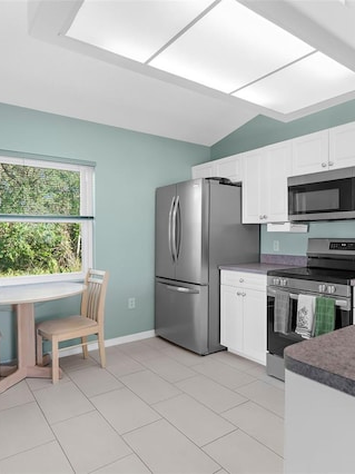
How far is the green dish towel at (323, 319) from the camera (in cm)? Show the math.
Endpoints: (325, 296), (323, 334)
Actual span ≈ 28.7 cm
Span in the image = √((325 − 323)² + (334 − 296)²) = 38 px
Focal length ≈ 340 px
Depth = focal length × actual span ÷ span in the image = 340 × 28.7 ÷ 38 = 256.8 cm
